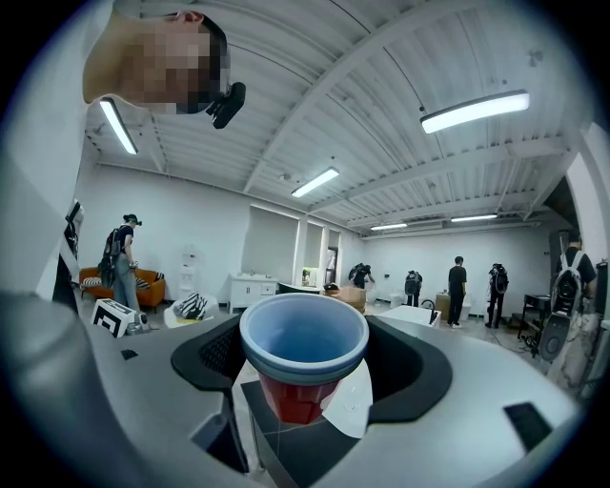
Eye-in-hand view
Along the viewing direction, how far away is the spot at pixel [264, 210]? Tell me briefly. 3.58 meters.
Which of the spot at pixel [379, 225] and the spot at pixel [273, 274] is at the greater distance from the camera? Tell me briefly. My answer is the spot at pixel [379, 225].
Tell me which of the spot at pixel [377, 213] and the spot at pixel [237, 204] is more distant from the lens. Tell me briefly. I think the spot at pixel [377, 213].
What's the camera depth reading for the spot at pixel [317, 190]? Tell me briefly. It's about 3.13 meters away.
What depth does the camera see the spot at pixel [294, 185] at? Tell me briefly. The spot at pixel [294, 185] sits about 3.00 meters away.
